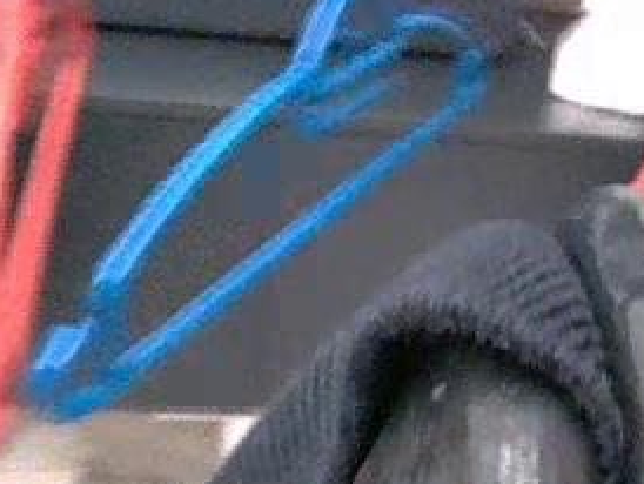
The scene depth at pixel [633, 301] is 7 cm.
The camera is separated from pixel [581, 149] by 83 cm.
The range from the camera to pixel [414, 426] is 6 cm.
Seen from the camera, pixel [614, 76] lies at a depth of 89 cm.
